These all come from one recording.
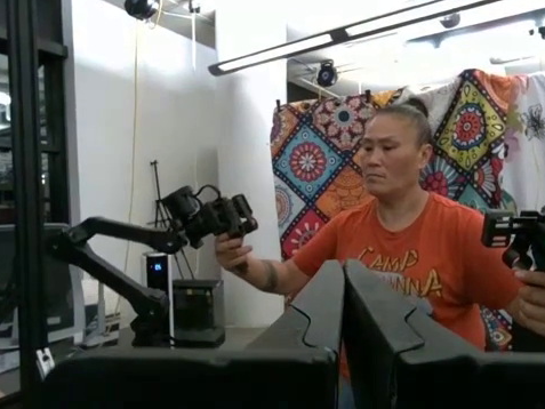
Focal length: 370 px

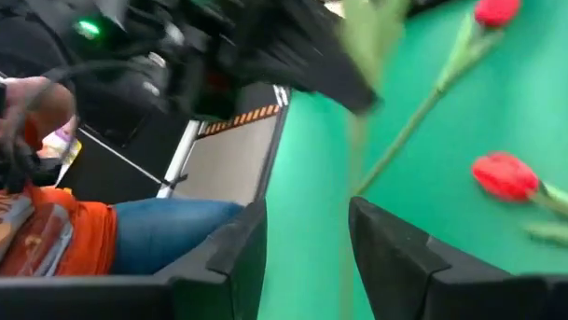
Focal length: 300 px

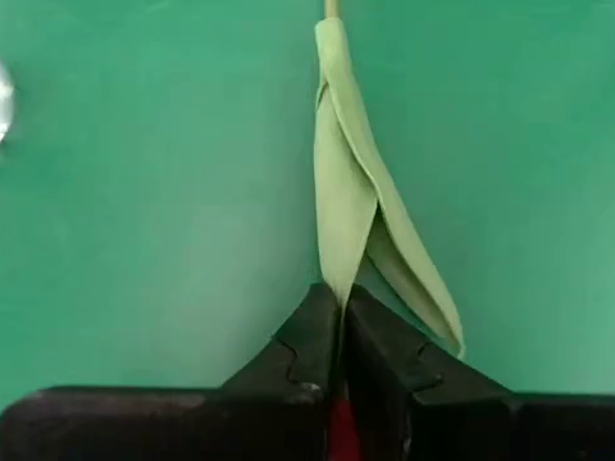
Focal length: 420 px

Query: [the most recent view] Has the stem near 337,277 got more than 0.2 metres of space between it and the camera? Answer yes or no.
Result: no
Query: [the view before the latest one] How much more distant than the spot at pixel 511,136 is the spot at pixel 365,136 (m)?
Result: Compared with the spot at pixel 511,136, the spot at pixel 365,136 is farther from the lens by 0.11 metres.
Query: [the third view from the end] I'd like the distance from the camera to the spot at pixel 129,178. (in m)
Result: Looking through the camera, the spot at pixel 129,178 is about 3.39 metres away.
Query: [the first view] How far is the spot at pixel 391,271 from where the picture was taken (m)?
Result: The camera sees the spot at pixel 391,271 at a depth of 0.87 metres.
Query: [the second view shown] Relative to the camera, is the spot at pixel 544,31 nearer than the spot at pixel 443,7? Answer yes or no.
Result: yes
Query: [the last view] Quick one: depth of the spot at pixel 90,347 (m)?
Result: Looking through the camera, the spot at pixel 90,347 is about 0.11 metres away.
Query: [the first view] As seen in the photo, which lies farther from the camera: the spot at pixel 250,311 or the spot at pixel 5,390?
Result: Of the spot at pixel 250,311 and the spot at pixel 5,390, the one sitting further away is the spot at pixel 250,311.
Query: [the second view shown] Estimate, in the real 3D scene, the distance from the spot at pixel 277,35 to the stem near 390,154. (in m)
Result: As the crow flies, the spot at pixel 277,35 to the stem near 390,154 is 0.25 metres.
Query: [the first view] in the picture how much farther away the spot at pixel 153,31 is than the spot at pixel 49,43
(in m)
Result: Subtracting the depth of the spot at pixel 49,43 from that of the spot at pixel 153,31 gives 0.45 metres.
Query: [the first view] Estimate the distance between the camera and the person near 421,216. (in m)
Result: The estimated depth of the person near 421,216 from the camera is 0.91 metres.
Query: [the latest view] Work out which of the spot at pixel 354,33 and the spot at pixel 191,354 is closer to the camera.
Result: In the depth comparison of the spot at pixel 354,33 and the spot at pixel 191,354, the closer one is the spot at pixel 191,354.
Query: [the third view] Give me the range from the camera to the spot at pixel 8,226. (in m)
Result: The depth of the spot at pixel 8,226 is 0.12 metres.
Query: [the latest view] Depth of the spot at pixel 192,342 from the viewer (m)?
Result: The z-distance from the camera to the spot at pixel 192,342 is 0.11 metres.
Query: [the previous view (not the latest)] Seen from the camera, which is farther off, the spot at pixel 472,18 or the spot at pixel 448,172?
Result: Measured from the camera, the farther of the spot at pixel 472,18 and the spot at pixel 448,172 is the spot at pixel 472,18.
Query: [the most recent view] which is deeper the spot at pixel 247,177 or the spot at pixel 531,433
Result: Between the spot at pixel 531,433 and the spot at pixel 247,177, the one that lies farther from the camera is the spot at pixel 247,177.
